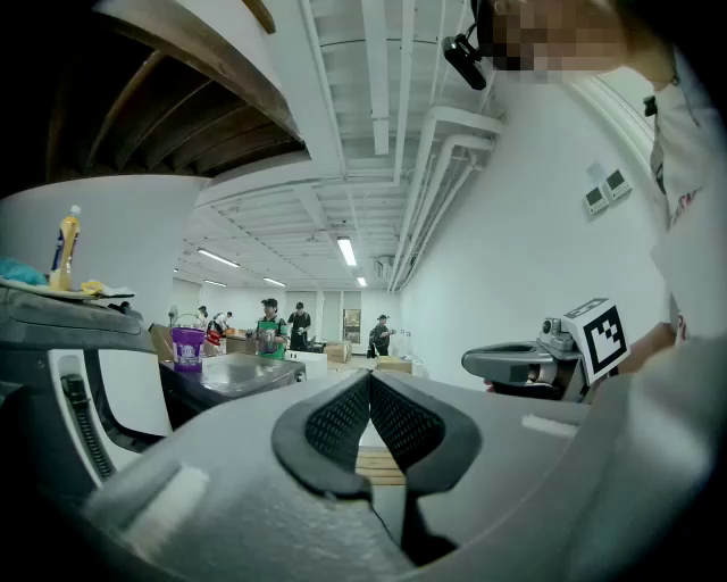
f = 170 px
How far apart, point to point, are point (437, 331) and point (248, 297)? Answer in feet. Digits only. Answer: 17.1
Point (462, 285) or point (268, 310), farther from camera? Answer: point (268, 310)
In the actual world, point (462, 285) is how far from point (286, 143)? Answer in feet. Digits only. Answer: 7.0
